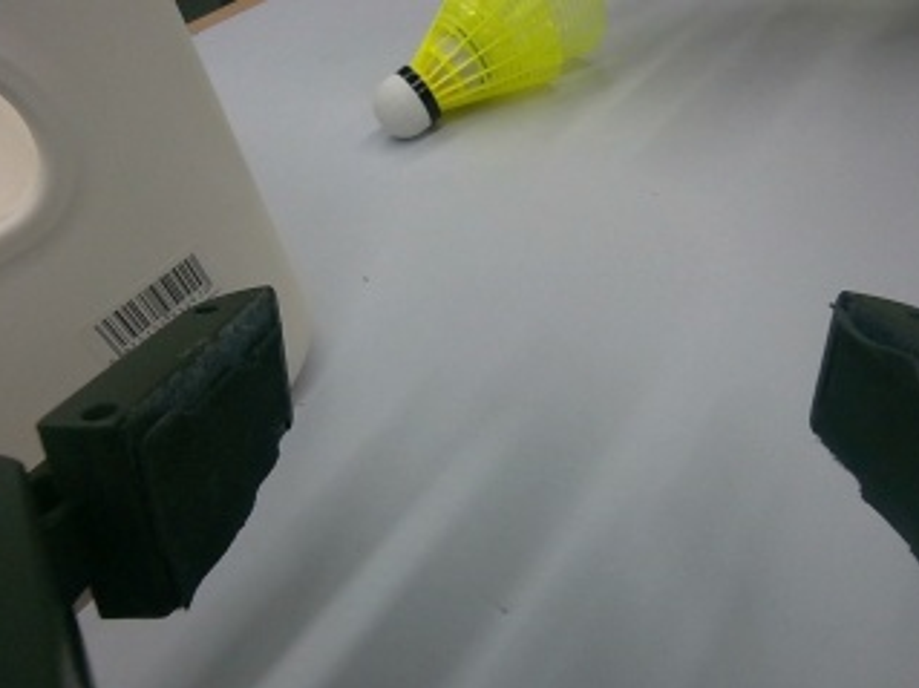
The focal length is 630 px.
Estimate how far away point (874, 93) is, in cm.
26.0
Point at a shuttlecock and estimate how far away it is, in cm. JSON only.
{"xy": [499, 44], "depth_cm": 27.0}
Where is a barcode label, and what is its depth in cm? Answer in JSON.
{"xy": [180, 289], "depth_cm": 13.3}
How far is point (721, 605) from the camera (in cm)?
13.1
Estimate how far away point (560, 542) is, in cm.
14.5
